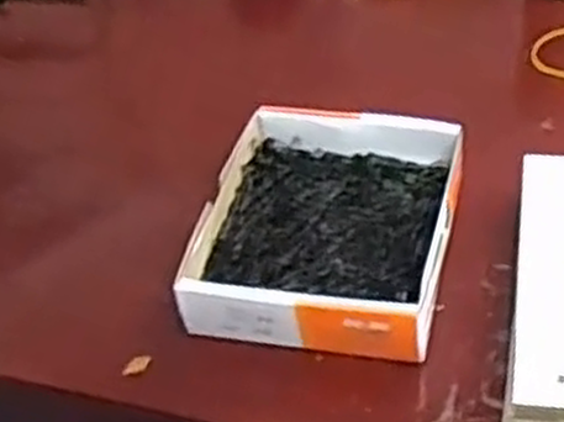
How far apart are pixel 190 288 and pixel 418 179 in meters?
0.121

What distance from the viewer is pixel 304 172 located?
1.446 feet

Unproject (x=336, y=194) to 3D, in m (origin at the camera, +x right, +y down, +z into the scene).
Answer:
(0.025, -0.008, 0.433)

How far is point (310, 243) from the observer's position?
1.364ft

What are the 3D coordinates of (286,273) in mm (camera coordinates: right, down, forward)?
(3, 25, 398)

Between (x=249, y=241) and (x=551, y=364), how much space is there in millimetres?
139

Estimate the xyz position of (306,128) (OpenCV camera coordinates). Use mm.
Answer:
(12, -38, 450)

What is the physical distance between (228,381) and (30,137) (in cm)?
34.9

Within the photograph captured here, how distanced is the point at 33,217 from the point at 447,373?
0.410 meters

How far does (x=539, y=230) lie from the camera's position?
37.9 cm

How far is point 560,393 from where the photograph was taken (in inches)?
13.07

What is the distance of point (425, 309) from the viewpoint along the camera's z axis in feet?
1.200

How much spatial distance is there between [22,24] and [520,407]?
1.351 feet

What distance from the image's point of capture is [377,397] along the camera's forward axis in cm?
37.4

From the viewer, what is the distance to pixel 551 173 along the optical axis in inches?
15.70

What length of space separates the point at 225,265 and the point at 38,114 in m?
0.313

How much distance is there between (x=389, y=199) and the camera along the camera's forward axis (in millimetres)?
433

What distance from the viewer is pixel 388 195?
43.4 centimetres
